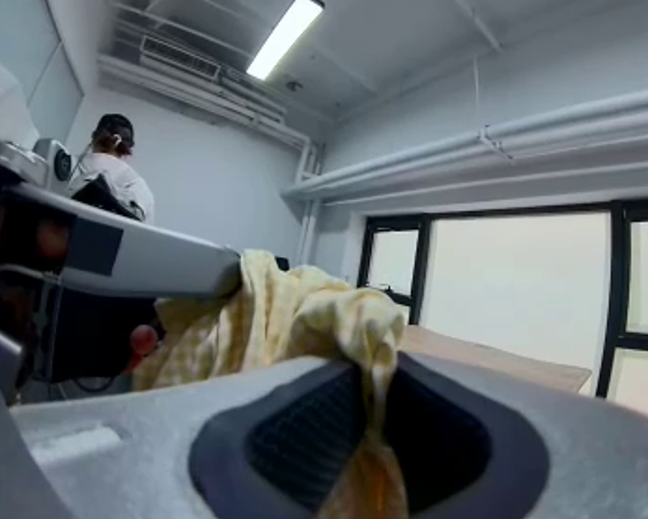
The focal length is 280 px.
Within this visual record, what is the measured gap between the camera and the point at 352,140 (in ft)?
11.719

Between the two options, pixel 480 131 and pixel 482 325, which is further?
pixel 482 325

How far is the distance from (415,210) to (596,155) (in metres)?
1.728

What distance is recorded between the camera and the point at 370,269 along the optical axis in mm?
3572

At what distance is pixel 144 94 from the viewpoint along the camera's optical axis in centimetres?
313.5

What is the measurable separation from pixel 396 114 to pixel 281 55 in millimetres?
1434

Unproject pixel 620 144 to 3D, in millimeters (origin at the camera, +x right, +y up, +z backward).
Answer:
(1777, 629, -1044)

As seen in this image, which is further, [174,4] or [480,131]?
[174,4]

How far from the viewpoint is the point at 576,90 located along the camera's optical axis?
122.6 centimetres

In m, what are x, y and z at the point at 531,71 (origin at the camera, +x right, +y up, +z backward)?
(1.575, 1.416, -1.502)

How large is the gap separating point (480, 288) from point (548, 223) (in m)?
0.809

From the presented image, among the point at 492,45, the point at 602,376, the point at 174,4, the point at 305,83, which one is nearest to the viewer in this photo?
the point at 602,376

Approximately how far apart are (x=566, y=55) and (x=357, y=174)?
2.084 m

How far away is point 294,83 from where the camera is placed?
113.09 inches

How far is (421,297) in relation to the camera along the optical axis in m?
2.810

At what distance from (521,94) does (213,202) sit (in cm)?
373.4

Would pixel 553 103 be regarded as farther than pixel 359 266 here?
No

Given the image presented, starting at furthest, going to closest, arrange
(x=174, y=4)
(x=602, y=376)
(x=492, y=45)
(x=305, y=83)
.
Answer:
(x=305, y=83), (x=174, y=4), (x=492, y=45), (x=602, y=376)

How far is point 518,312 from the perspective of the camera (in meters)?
1.957

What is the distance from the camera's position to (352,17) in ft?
6.904

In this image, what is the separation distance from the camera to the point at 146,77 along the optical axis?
2740 millimetres

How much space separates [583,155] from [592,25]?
107.1 cm

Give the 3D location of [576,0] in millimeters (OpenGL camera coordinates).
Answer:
(1922, 1972, -1079)
